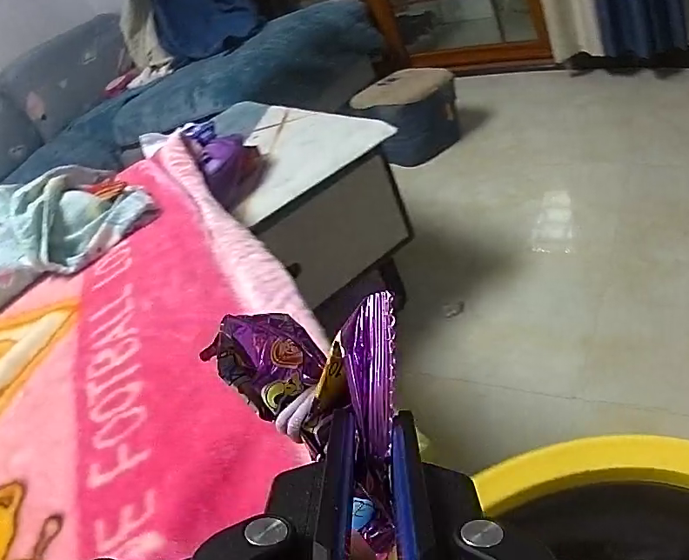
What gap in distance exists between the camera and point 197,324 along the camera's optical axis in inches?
15.88

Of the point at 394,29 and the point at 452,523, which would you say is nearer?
the point at 452,523

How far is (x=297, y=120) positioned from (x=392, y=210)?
0.300 m

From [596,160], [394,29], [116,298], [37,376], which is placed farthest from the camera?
[394,29]

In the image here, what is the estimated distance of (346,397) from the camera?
0.124 meters

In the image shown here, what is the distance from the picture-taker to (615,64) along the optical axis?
71.03 inches

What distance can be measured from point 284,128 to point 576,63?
142.1 centimetres

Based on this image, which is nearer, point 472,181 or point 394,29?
point 472,181

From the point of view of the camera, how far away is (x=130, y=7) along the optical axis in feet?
7.317

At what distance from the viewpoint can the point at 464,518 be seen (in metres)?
0.082

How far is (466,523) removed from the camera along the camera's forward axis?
3.06 inches

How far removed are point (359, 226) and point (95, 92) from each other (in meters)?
2.395

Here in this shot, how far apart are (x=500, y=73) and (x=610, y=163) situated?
94.8 centimetres

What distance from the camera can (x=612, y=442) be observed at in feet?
0.831

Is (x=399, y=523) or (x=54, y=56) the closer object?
(x=399, y=523)

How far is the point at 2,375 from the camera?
0.454 metres

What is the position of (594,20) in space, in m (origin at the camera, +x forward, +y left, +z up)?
(1.593, -0.877, 0.937)

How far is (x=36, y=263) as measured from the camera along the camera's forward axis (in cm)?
60.2

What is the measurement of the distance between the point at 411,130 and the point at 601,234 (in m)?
0.712

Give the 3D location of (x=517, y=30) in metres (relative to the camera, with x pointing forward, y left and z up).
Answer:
(2.119, -0.759, 1.129)

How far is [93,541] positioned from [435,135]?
5.182ft

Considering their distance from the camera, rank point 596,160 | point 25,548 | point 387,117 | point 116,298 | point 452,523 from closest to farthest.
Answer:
point 452,523 → point 25,548 → point 116,298 → point 596,160 → point 387,117

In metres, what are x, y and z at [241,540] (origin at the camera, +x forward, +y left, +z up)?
(0.075, 0.017, -0.040)
